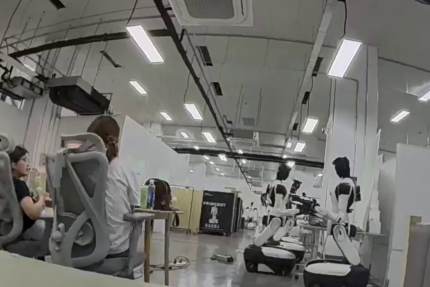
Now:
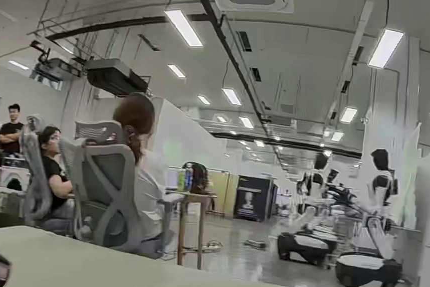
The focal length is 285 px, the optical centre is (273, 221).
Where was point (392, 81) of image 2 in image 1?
[351, 89]
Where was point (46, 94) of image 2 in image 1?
[8, 113]
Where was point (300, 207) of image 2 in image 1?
[265, 219]
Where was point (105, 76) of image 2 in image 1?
[67, 94]
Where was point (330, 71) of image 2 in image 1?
[290, 83]
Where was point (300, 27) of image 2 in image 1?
[260, 40]
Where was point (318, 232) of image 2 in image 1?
[285, 242]
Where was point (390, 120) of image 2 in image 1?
[350, 128]
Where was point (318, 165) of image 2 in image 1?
[281, 176]
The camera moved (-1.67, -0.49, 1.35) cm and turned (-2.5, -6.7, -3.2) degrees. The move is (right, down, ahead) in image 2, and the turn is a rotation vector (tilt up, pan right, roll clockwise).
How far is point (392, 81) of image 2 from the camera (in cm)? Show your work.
In image 1: (351, 89)
Lens distortion: too large to triangulate
Estimated depth ≈ 562.1 cm
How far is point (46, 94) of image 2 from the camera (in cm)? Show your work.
In image 1: (8, 113)
Lens distortion: too large to triangulate
Estimated depth ≈ 525.9 cm
